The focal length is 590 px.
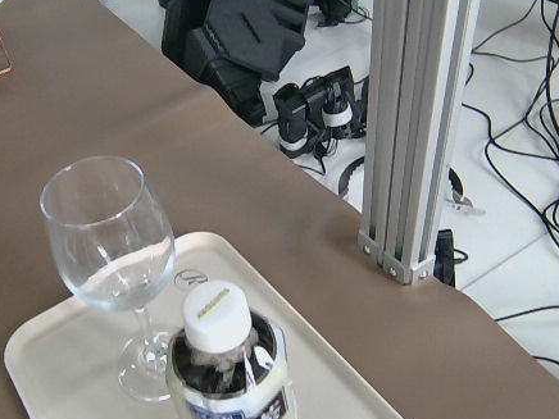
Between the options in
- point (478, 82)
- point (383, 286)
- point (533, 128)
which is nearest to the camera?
point (383, 286)

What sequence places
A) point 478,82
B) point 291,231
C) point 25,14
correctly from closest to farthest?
point 291,231, point 478,82, point 25,14

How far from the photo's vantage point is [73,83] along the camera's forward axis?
0.858 metres

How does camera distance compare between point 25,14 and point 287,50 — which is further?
point 25,14

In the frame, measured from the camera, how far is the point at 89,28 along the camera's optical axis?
0.993m

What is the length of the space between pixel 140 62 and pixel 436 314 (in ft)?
1.963

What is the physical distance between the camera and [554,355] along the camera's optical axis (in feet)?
1.943

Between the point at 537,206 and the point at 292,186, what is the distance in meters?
0.324

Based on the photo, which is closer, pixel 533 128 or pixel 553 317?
pixel 553 317

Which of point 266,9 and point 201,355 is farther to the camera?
point 266,9

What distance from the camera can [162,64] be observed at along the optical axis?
0.882 m

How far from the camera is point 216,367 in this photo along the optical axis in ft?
1.005

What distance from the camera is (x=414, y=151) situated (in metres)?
0.425

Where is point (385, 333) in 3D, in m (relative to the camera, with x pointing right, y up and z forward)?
(0.089, -0.105, 0.506)

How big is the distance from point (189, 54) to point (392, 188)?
0.488 m

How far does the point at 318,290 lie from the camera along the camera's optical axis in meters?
0.544

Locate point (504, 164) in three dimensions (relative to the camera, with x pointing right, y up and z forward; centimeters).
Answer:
(30.4, 6.1, 82.3)

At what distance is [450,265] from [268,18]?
19.45 inches

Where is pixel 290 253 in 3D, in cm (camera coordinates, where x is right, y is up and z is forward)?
(1.0, -4.3, 58.0)

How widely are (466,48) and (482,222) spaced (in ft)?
1.344

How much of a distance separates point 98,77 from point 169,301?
0.460m

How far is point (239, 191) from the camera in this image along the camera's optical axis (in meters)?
0.653

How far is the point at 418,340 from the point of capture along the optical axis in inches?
19.68
